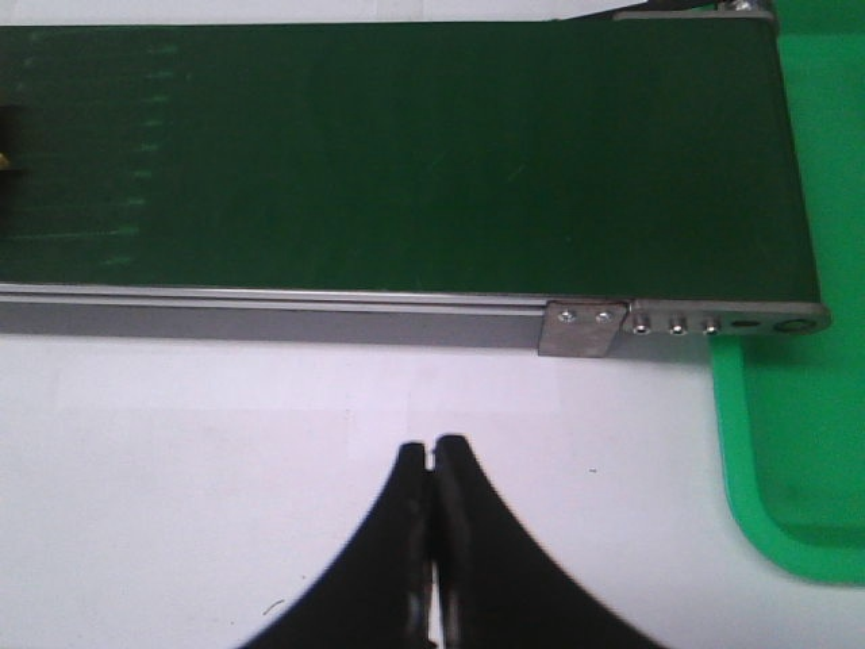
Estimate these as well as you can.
Ignoring left-right and up-down, how far ahead of the fingers along the gripper's axis is the green tray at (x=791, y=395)?
[A] 2.7cm
[B] 10.2cm
[C] 19.7cm
[D] 5.3cm
C
Tell me the sideways distance I'd have to cover to line up with the green tray.
[A] right 17.4cm
[B] left 17.4cm
A
Say whether the arm needs to shift left or right to align with the metal bracket at (x=577, y=327).
[A] right
[B] left
A
